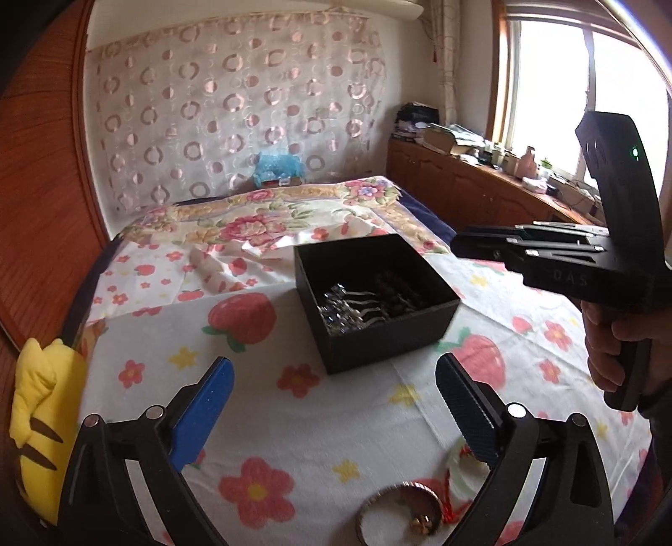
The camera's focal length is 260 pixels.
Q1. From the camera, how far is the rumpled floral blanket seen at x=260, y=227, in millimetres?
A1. Depth: 1007 mm.

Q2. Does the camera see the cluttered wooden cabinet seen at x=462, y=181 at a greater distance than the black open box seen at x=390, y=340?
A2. yes

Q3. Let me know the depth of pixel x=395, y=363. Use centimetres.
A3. That's 22.8 cm.

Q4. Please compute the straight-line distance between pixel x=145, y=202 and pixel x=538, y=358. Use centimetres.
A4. That's roughly 228.5 cm.

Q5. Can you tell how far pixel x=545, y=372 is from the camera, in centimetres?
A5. The camera is 20.8 cm from pixel x=545, y=372.

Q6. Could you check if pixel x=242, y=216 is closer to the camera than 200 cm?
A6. yes

